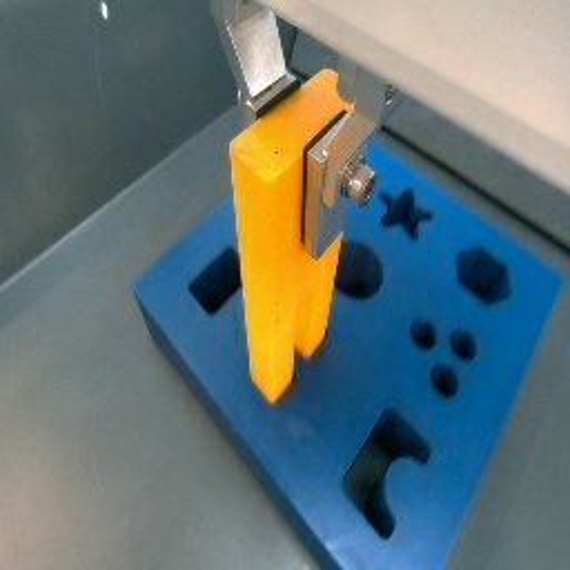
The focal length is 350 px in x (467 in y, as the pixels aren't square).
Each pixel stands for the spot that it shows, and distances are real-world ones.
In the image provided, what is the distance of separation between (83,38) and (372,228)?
0.895 ft

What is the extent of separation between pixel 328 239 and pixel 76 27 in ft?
0.93

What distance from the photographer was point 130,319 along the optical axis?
11.52 inches

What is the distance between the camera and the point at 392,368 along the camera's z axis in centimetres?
22.3

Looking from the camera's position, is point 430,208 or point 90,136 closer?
point 430,208

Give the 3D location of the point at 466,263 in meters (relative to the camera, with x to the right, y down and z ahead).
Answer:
(0.152, -0.013, 0.280)

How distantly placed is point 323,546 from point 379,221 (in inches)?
7.21

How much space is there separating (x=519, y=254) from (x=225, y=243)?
8.98 inches

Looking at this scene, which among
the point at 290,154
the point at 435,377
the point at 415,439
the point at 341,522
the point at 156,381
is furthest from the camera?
the point at 156,381

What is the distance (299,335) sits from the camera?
0.21 m

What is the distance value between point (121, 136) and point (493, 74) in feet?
1.16

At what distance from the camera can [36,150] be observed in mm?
295

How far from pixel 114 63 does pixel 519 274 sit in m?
0.37

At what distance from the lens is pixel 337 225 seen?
0.14 metres

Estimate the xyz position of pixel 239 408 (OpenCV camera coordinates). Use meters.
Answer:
(-0.024, 0.056, 0.209)

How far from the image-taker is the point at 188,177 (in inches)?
14.74

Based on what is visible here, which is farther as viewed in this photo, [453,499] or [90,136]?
[90,136]

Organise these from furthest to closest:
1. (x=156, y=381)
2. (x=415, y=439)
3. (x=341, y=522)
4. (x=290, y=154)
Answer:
(x=156, y=381), (x=415, y=439), (x=341, y=522), (x=290, y=154)

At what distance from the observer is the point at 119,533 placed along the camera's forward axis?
0.723 ft

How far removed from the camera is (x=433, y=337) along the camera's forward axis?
23.8cm

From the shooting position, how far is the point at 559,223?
33.7 cm

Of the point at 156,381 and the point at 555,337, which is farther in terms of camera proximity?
the point at 555,337

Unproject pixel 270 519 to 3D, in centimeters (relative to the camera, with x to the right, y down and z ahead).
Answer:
(-0.5, 11.6, 22.6)
